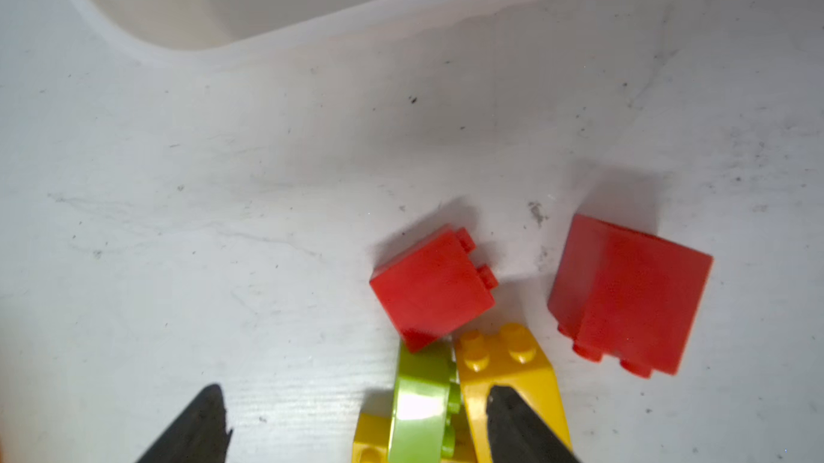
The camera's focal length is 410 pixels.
The gripper lines up with the small red lego at column 631, row 280 by moving to the right.
Carrying the small red lego at column 631, row 280 to the small green brick at column 427, row 395 means a horizontal move to the left in the frame.
Vertical direction in the photo, the small red lego at column 631, row 280 to the small green brick at column 427, row 395: down.
